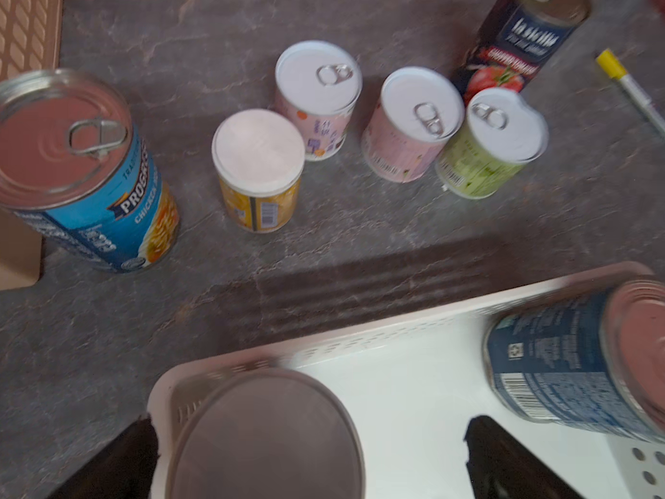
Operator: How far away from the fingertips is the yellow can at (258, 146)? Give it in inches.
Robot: I estimate 7.3 inches.
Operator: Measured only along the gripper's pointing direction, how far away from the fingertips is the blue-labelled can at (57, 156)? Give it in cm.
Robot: 11.5 centimeters in the pointing direction.
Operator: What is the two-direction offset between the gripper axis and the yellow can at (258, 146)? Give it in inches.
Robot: To line the gripper up with the yellow can at (258, 146) in its own frame, it should move 1.5 inches left and 1.8 inches up.
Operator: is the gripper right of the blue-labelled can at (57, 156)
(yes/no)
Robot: yes
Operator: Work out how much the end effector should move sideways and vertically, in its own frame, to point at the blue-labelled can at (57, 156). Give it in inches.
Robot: Move the gripper 5.4 inches left and 2.1 inches up.
